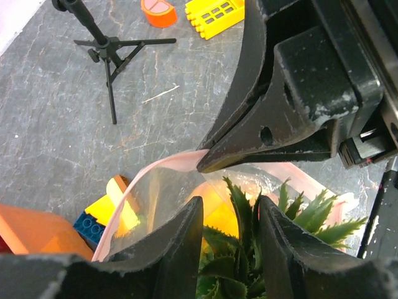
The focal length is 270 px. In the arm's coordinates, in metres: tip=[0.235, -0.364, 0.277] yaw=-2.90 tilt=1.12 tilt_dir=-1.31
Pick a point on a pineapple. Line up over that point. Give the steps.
Pineapple: pixel (235, 262)
Going straight down, the gripper lands at: (239, 203)
Gap right in the picture ≈ 0.002 m
Gap up in the picture ≈ -0.043 m
Picture right, in the arm's axes = (cos(yaw), sin(yaw)) = (cos(-2.90), sin(-2.90)) = (-0.971, -0.239)
Picture up, in the arm's axes = (-sin(yaw), cos(yaw)) = (0.239, -0.971)
Move = gap right × picture right + gap up × picture up = 0.002 × (-0.971, -0.239) + (-0.043) × (0.239, -0.971) = (-0.012, 0.041) m
Target = tip + move = (0.235, -0.364) + (-0.012, 0.041) = (0.223, -0.323) m
Length of the move = √((-0.012)² + 0.041²) = 0.043 m
Lined up before moving (within 0.02 m)? 0.043 ≥ 0.02, so no
